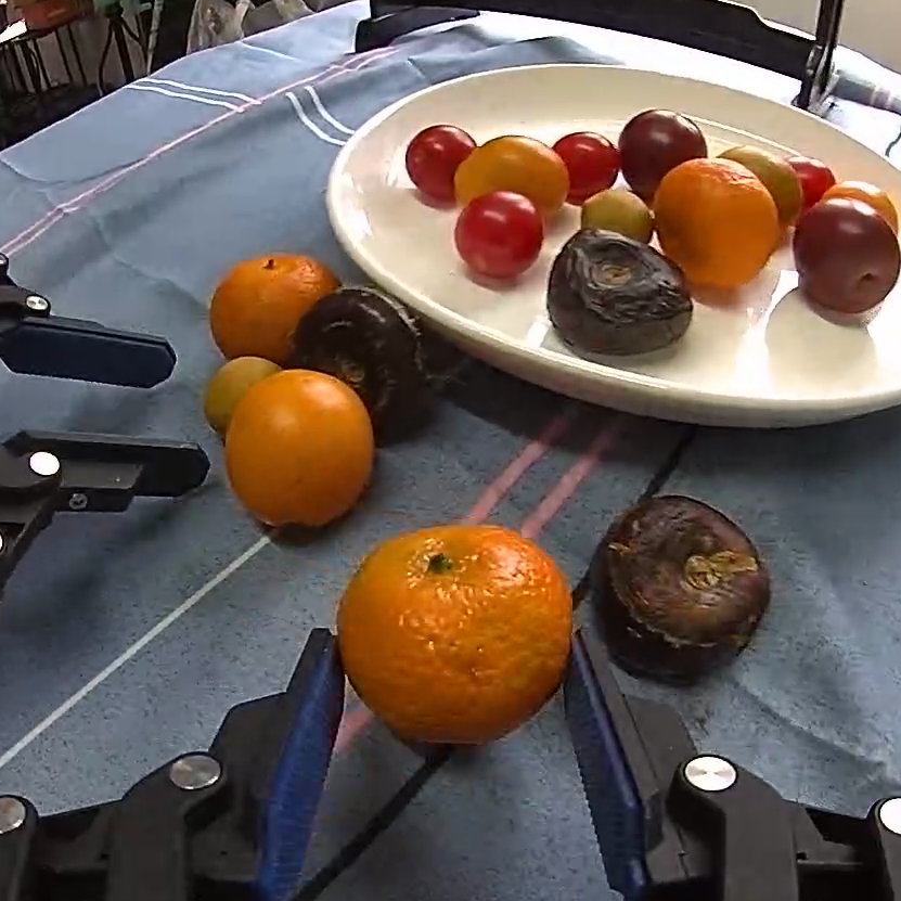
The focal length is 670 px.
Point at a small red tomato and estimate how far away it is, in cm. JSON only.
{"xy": [496, 227], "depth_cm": 20.6}
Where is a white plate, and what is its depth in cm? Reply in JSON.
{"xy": [761, 359], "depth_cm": 19.5}
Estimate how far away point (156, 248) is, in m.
0.261
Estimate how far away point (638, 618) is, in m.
0.131
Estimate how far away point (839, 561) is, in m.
0.154
